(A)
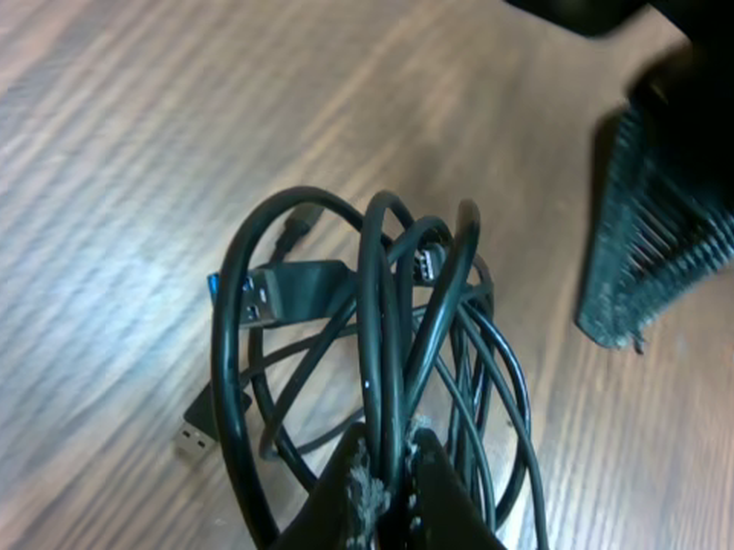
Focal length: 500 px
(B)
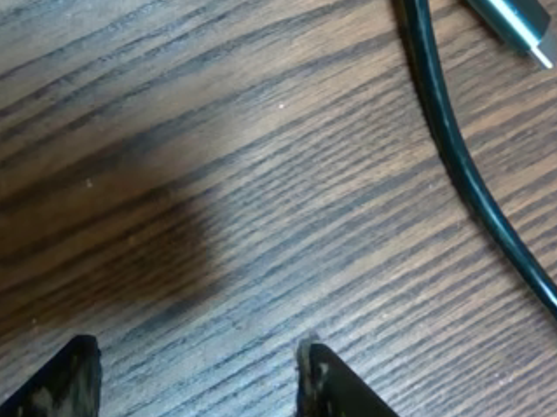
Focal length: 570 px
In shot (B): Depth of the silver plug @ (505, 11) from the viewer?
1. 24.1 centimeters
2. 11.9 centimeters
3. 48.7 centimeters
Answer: 2. 11.9 centimeters
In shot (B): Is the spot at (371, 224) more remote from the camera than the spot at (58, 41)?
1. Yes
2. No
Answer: 1. Yes
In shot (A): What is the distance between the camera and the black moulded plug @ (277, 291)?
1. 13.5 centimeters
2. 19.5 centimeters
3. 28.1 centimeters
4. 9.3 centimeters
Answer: 1. 13.5 centimeters
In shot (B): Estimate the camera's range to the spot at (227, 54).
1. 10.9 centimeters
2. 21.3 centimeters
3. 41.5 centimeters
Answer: 1. 10.9 centimeters
